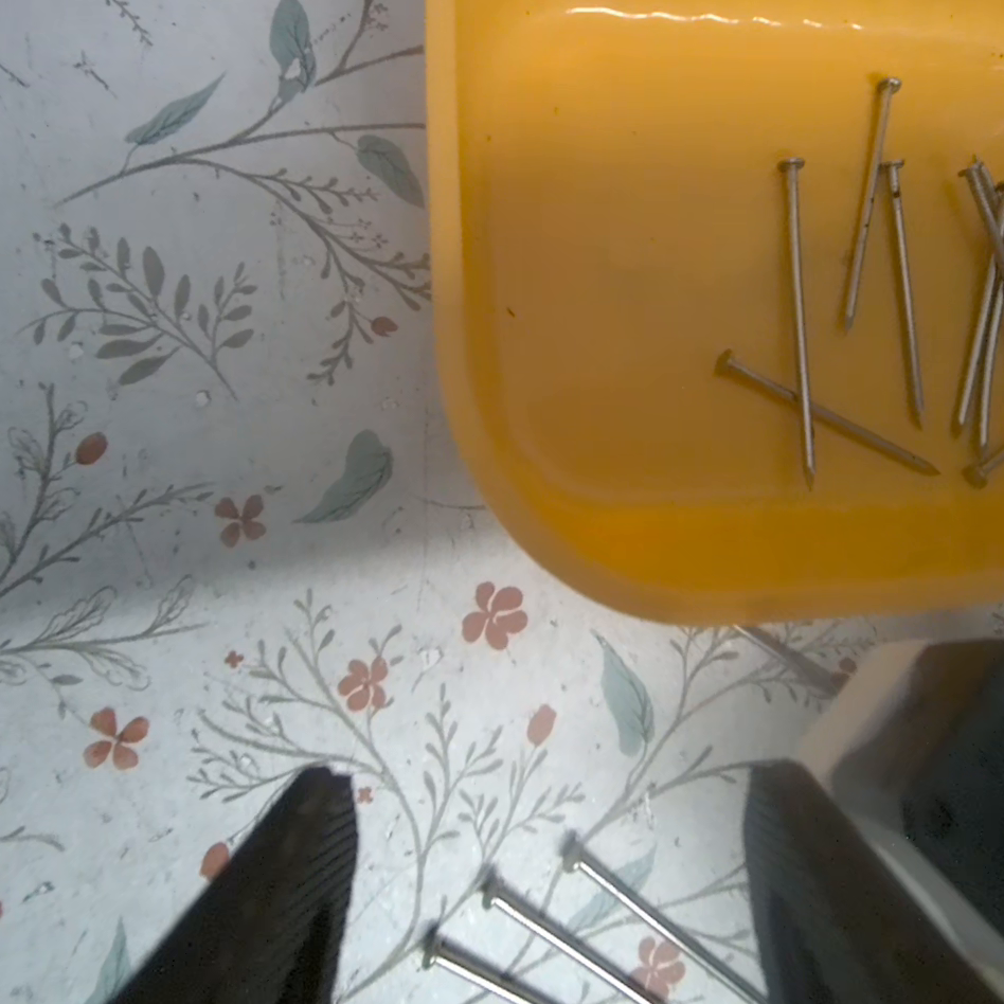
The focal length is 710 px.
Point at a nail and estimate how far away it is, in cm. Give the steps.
Location: (884, 91)
Opposite edges: (841, 319), (890, 77)
Size in the image = √((890 - 841)² + (319 - 77)²) = 247 px
Actual size ≈ 7.2 cm
Distance from the camera = focal length × actual size / size in the image = 710 × 7.2 / 247 = 20.7 cm
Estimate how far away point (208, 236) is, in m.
0.18
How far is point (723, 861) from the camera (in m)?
0.19
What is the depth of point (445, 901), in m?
0.18
